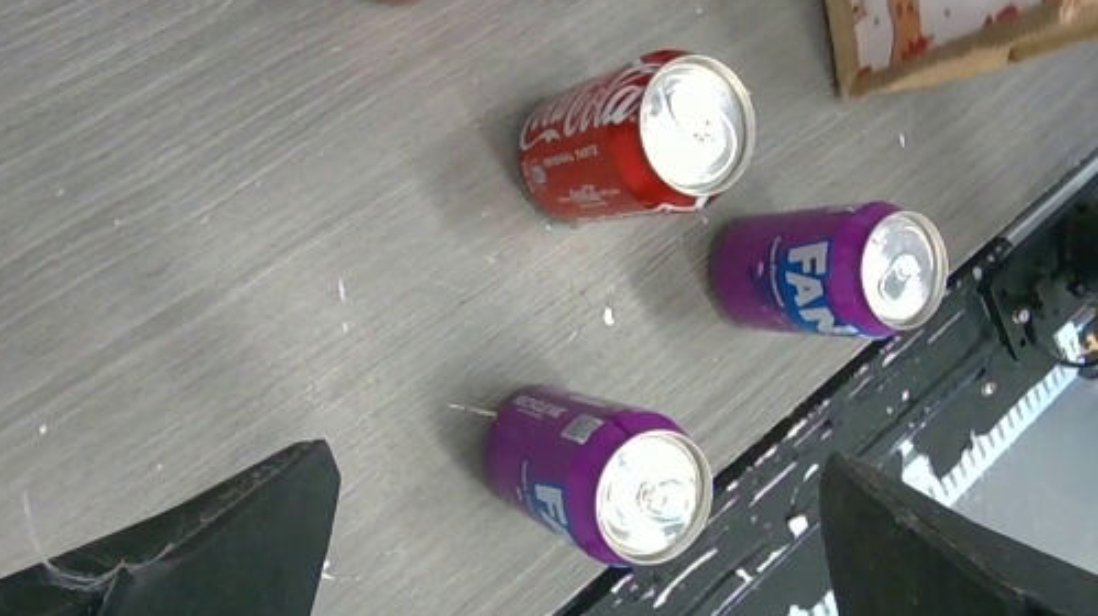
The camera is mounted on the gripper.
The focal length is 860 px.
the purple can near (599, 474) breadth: 5.8 cm.
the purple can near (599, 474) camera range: 33.2 cm.
